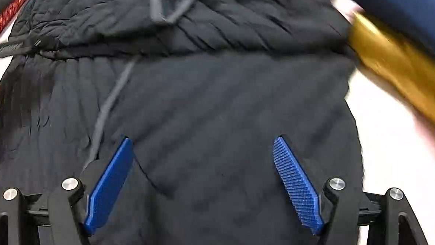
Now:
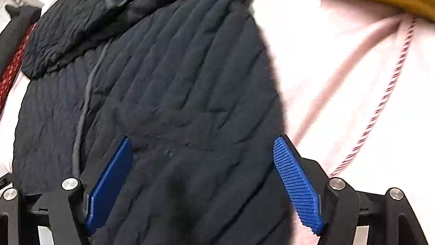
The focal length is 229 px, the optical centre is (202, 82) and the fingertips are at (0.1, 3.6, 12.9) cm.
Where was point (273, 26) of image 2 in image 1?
[369, 129]
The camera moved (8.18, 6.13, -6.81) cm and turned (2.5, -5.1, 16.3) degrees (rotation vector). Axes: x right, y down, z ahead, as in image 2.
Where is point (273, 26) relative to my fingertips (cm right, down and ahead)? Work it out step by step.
In image 1: (369, 129)
Lens distortion: too large to triangulate
Estimated depth ≈ 20.8 cm
Right of the camera ≈ 6.9 cm
Down from the camera ≈ -5.4 cm
Offset = (right, down, depth) − fingertips = (6.9, -5.4, 20.8) − (0.1, 3.6, 12.9) = (6.8, -9.0, 7.9) cm
Is that point where the fingertips would close? no
